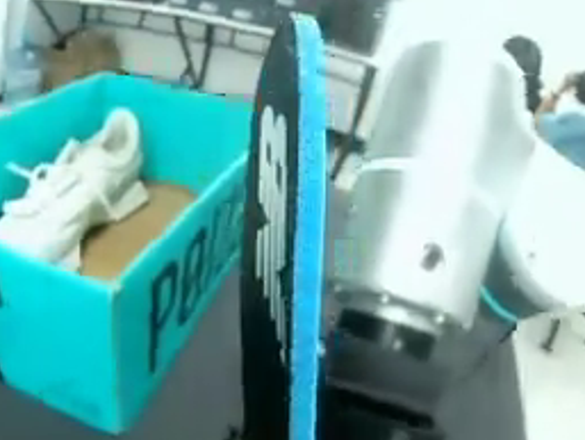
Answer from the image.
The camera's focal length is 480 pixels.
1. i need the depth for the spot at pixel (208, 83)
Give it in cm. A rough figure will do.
approximately 324 cm
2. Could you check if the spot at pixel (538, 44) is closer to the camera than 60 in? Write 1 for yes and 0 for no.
0
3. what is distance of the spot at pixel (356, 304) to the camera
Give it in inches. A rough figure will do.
approximately 11 in
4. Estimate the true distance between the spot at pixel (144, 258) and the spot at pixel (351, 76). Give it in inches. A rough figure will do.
approximately 111 in
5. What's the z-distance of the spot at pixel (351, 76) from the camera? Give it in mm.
approximately 2920 mm
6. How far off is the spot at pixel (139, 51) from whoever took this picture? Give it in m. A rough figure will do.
approximately 3.29 m
